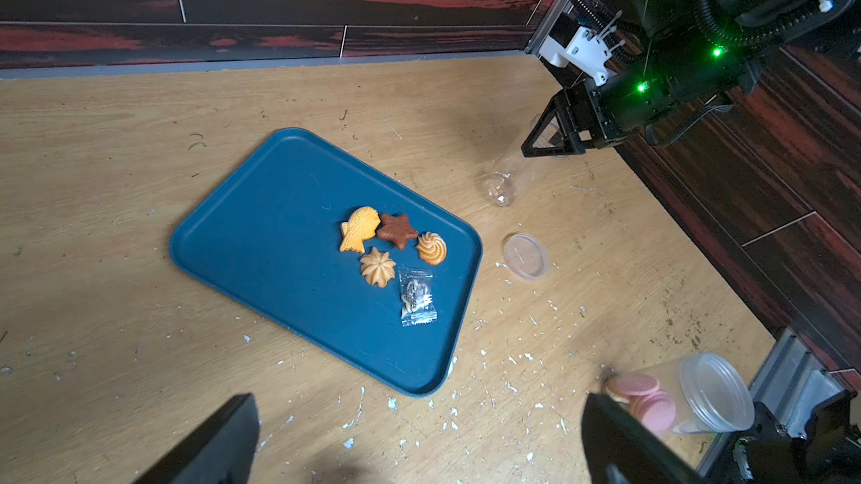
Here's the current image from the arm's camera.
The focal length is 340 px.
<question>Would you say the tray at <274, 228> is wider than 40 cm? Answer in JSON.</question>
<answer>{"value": false}</answer>
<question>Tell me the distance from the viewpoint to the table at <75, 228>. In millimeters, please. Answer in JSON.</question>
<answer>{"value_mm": 320}</answer>
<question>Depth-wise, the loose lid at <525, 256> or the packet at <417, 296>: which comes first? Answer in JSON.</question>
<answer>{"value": "packet"}</answer>
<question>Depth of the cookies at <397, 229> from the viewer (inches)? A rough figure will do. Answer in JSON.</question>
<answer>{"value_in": 16}</answer>
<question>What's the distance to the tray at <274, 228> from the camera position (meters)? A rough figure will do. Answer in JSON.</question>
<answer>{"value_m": 0.38}</answer>
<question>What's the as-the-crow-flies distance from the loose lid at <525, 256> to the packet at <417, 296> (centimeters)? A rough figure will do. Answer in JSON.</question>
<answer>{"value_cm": 19}</answer>
